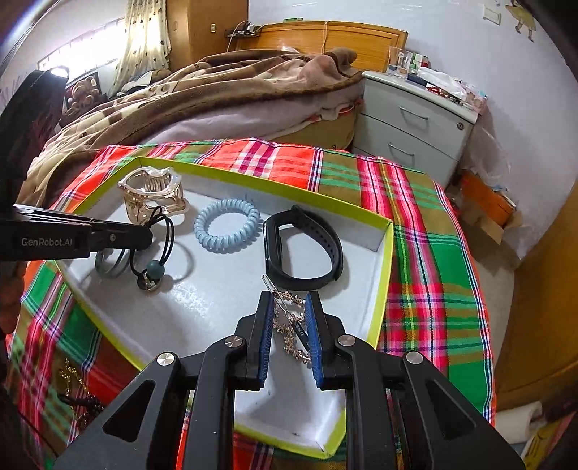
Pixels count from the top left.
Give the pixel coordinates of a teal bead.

(156,269)

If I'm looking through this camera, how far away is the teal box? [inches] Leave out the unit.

can't see any teal box

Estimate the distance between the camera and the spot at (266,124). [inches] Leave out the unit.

20.5

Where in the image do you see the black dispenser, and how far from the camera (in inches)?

not in frame

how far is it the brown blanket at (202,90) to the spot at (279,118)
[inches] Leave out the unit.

8.8

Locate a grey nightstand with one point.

(412,122)

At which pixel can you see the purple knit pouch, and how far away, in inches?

not in view

